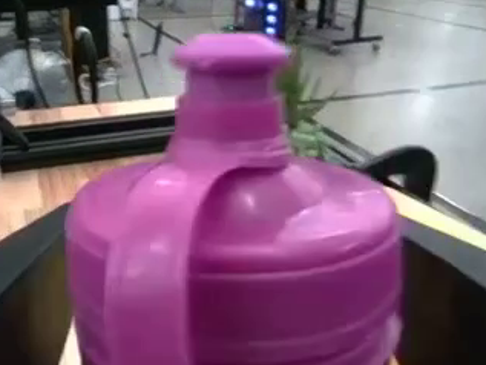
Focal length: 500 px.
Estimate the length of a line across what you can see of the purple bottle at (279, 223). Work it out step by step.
Real size ≈ 4.7 cm
Opposite edges: (68, 223), (394, 223)
Size in pixels = 394 − 68 = 326 px
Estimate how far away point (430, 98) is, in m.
3.243
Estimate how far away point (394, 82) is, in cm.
349.9
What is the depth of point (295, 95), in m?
0.393
